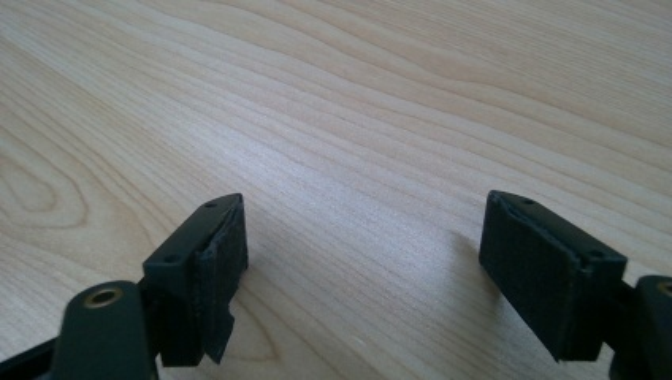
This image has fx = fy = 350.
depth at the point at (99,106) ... 5in
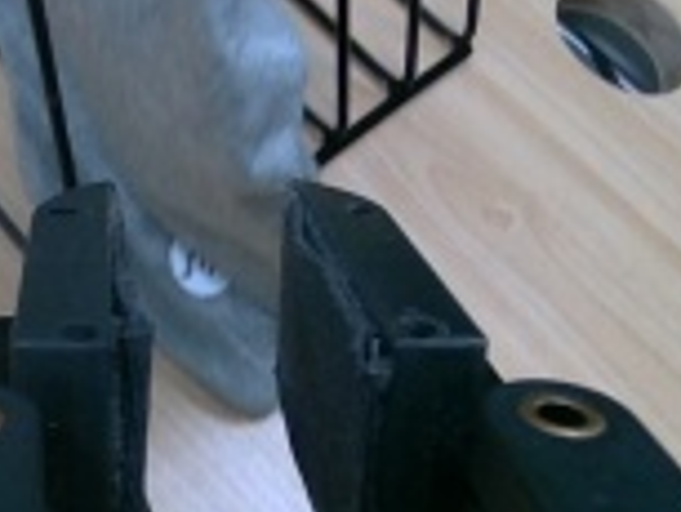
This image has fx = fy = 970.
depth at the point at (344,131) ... 12in
